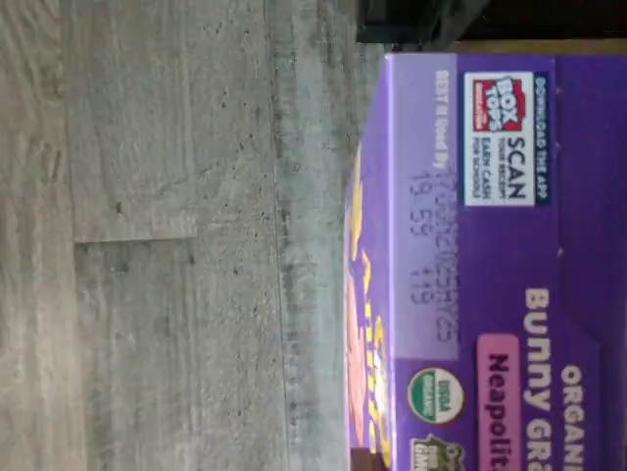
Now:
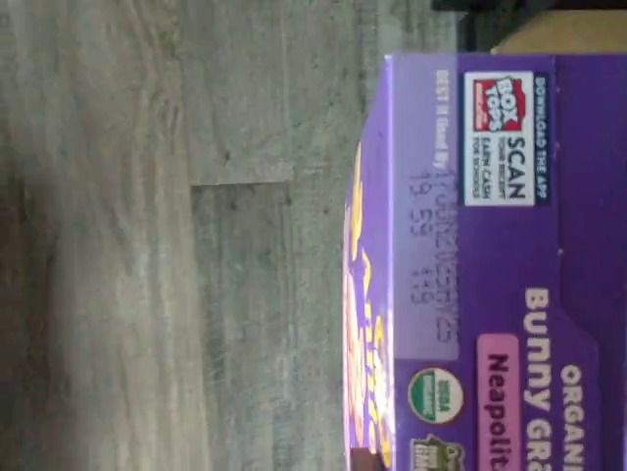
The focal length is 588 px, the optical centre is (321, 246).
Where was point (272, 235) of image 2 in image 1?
[172, 300]
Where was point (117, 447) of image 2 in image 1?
out of view
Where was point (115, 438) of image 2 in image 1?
out of view
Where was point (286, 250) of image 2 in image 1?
[188, 318]
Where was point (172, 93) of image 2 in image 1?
[54, 135]
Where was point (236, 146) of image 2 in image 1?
[129, 196]
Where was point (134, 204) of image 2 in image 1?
[7, 264]
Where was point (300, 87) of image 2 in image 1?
[205, 129]
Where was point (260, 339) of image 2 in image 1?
[156, 424]
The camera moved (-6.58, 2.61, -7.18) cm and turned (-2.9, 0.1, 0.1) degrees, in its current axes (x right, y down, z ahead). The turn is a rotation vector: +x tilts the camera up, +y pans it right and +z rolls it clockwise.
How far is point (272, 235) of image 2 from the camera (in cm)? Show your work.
In image 1: (172, 300)
Lens distortion: small
Corrected for the turn = (172, 300) rotated by (2.9, -0.1, -0.1) degrees = (171, 270)
Shift in x = 171 - 272 = -101 px
Pixels from centre = 171 - 321 = -150 px
Depth = (focal length × move right - pixels from centre × move ahead) / shift = (588 × (-6.58) - (-150) × (-7.18)) / (-101) = (-3869.04 - 1077) / (-101) = -4946.04 / (-101) = 49.0 cm
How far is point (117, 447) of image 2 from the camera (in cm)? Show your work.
In image 1: out of view, so can't triangulate
Estimated depth ≈ 49.8 cm
